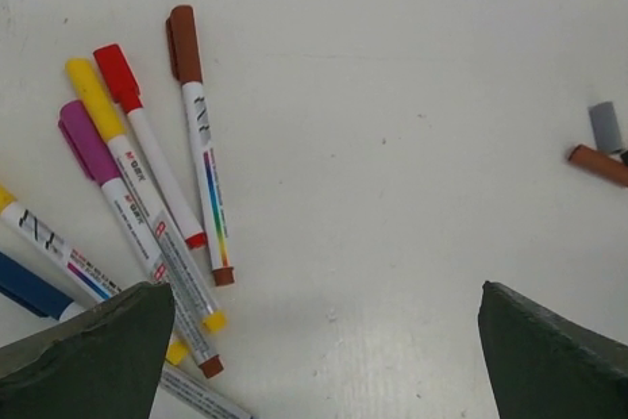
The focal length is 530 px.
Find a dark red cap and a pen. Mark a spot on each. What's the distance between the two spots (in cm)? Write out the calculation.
Dark red cap: pixel (110, 57), depth: about 24.9 cm
Pen: pixel (181, 35), depth: about 26.0 cm
Offset in the image plane: about 3.4 cm
Depth offset = 26.0 - 24.9 = 1.1 cm
Distance = sqrt(offset in the image plane^2 + depth offset^2) = sqrt(3.4^2 + 1.1^2) = 3.6 cm
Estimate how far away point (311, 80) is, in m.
0.282
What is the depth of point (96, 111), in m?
0.241
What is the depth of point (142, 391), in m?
0.128
